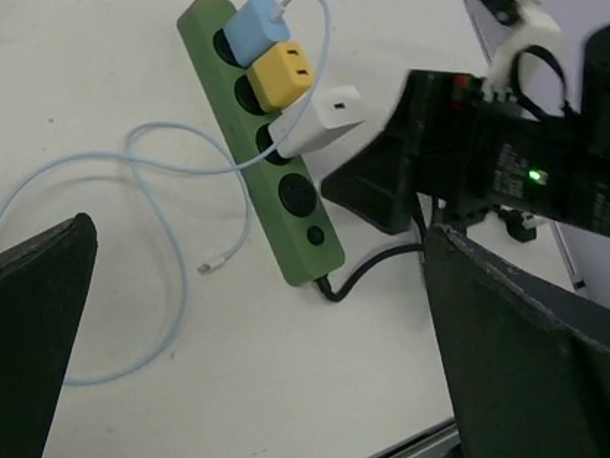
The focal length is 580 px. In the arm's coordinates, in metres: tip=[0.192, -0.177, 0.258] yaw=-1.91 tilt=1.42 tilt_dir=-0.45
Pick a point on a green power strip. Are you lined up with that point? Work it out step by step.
Green power strip: pixel (298, 225)
Going straight down, the gripper lands at: (12, 365)
Offset right in the image ≈ 0.178 m
Offset up in the image ≈ 0.122 m
Image right, in the arm's axes = (cos(yaw), sin(yaw)) = (cos(-1.91), sin(-1.91)) = (-0.333, -0.943)
Image up, in the arm's axes = (-sin(yaw), cos(yaw)) = (0.943, -0.333)
Move = offset right × image right + offset up × image up = 0.178 × (-0.333, -0.943) + 0.122 × (0.943, -0.333) = (0.056, -0.208) m
New position = tip + move = (0.192, -0.177) + (0.056, -0.208) = (0.248, -0.385) m
Length of the move = √(0.056² + (-0.208)²) = 0.215 m
Lined up (within 0.02 m)? 0.215 ≥ 0.02, so no
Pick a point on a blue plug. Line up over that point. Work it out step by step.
Blue plug: pixel (251, 31)
Going straight down, the gripper lands at: (12, 365)
Offset right in the image ≈ 0.105 m
Offset up in the image ≈ 0.256 m
Image right, in the arm's axes = (cos(yaw), sin(yaw)) = (cos(-1.91), sin(-1.91)) = (-0.333, -0.943)
Image up, in the arm's axes = (-sin(yaw), cos(yaw)) = (0.943, -0.333)
Move = offset right × image right + offset up × image up = 0.105 × (-0.333, -0.943) + 0.256 × (0.943, -0.333) = (0.206, -0.184) m
New position = tip + move = (0.192, -0.177) + (0.206, -0.184) = (0.398, -0.361) m
Length of the move = √(0.206² + (-0.184)²) = 0.276 m
Lined up before moving (within 0.02 m)? 0.276 ≥ 0.02, so no
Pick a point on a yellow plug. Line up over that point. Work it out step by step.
Yellow plug: pixel (280, 74)
Going straight down, the gripper lands at: (12, 365)
Offset right in the image ≈ 0.128 m
Offset up in the image ≈ 0.220 m
Image right, in the arm's axes = (cos(yaw), sin(yaw)) = (cos(-1.91), sin(-1.91)) = (-0.333, -0.943)
Image up, in the arm's axes = (-sin(yaw), cos(yaw)) = (0.943, -0.333)
Move = offset right × image right + offset up × image up = 0.128 × (-0.333, -0.943) + 0.220 × (0.943, -0.333) = (0.165, -0.194) m
New position = tip + move = (0.192, -0.177) + (0.165, -0.194) = (0.357, -0.371) m
Length of the move = √(0.165² + (-0.194)²) = 0.255 m
Lined up before moving (within 0.02 m)? 0.255 ≥ 0.02, so no
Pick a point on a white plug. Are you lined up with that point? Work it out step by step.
White plug: pixel (336, 110)
Going straight down, the gripper lands at: (12, 365)
Offset right in the image ≈ 0.165 m
Offset up in the image ≈ 0.190 m
Image right, in the arm's axes = (cos(yaw), sin(yaw)) = (cos(-1.91), sin(-1.91)) = (-0.333, -0.943)
Image up, in the arm's axes = (-sin(yaw), cos(yaw)) = (0.943, -0.333)
Move = offset right × image right + offset up × image up = 0.165 × (-0.333, -0.943) + 0.190 × (0.943, -0.333) = (0.124, -0.219) m
New position = tip + move = (0.192, -0.177) + (0.124, -0.219) = (0.316, -0.396) m
Length of the move = √(0.124² + (-0.219)²) = 0.252 m
Lined up (within 0.02 m)? 0.252 ≥ 0.02, so no
